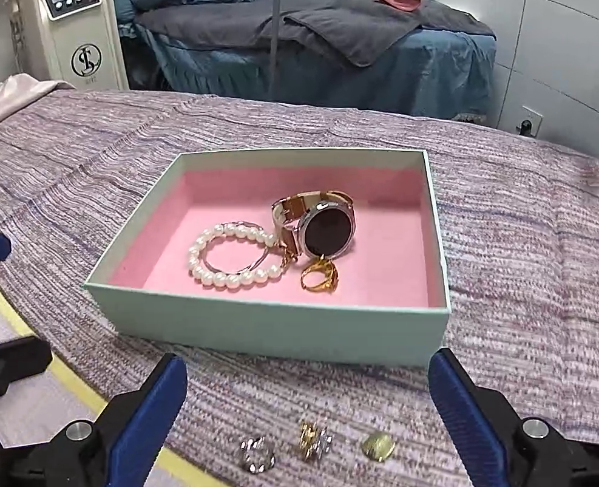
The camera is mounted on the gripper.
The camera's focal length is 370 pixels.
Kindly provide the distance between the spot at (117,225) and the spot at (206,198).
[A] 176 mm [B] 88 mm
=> B
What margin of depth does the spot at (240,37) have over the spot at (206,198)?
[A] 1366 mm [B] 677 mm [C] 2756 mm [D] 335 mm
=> B
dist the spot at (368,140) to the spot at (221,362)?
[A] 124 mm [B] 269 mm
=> B
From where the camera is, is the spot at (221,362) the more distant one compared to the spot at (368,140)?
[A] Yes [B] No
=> B
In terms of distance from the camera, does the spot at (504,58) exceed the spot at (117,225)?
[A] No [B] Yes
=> B
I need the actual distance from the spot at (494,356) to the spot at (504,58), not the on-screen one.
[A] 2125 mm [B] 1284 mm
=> B
